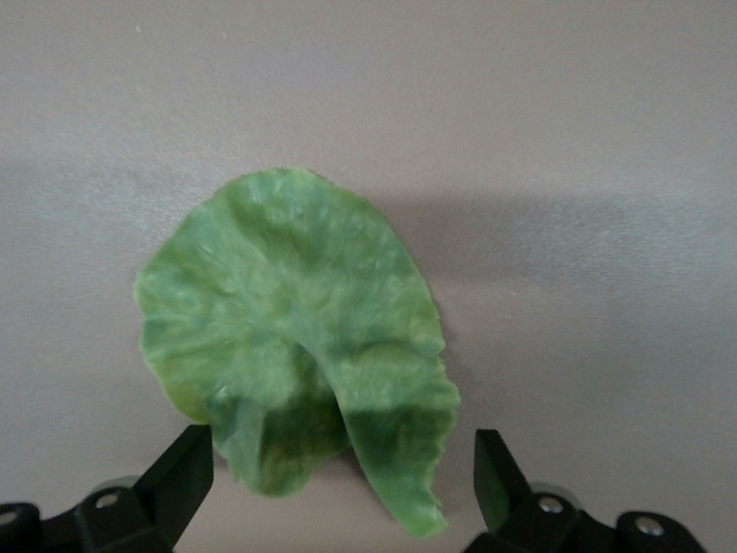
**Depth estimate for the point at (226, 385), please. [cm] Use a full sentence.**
Looking through the camera, the point at (226, 385) is about 16.2 centimetres away.

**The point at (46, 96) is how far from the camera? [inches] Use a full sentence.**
In camera coordinates, the point at (46, 96) has a depth of 6.0 inches.

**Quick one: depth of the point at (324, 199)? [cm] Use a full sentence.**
From the viewpoint of this photo, the point at (324, 199) is 15.7 centimetres away.

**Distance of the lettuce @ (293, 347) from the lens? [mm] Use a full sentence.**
From the viewpoint of this photo, the lettuce @ (293, 347) is 161 millimetres away.

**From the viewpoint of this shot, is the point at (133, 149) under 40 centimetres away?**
yes

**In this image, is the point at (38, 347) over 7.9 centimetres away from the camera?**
yes

